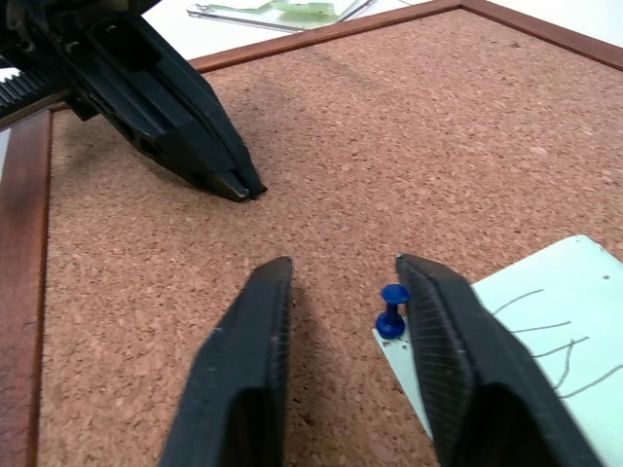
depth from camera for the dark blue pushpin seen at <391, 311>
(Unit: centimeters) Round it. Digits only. 10
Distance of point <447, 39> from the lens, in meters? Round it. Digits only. 0.23
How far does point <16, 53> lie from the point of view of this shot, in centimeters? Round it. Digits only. 14
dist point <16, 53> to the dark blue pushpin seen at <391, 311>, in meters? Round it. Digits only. 0.16
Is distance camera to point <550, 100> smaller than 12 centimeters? no
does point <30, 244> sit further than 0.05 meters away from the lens yes
